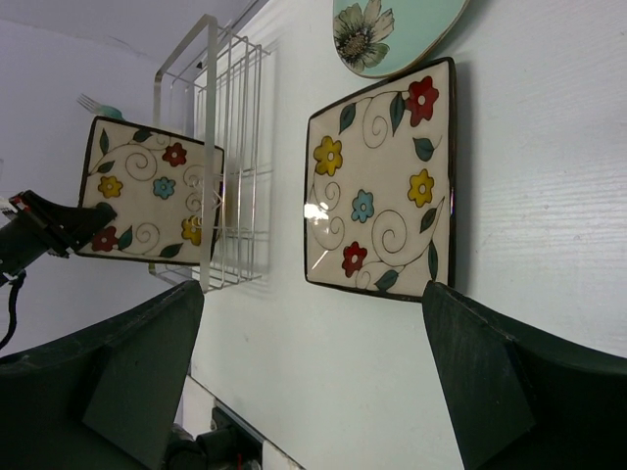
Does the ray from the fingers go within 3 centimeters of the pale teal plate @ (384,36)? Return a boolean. False
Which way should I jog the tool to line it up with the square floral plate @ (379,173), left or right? Right
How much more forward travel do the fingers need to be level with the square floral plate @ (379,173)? 21.8 centimeters
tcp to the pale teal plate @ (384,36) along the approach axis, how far 33.1 centimeters
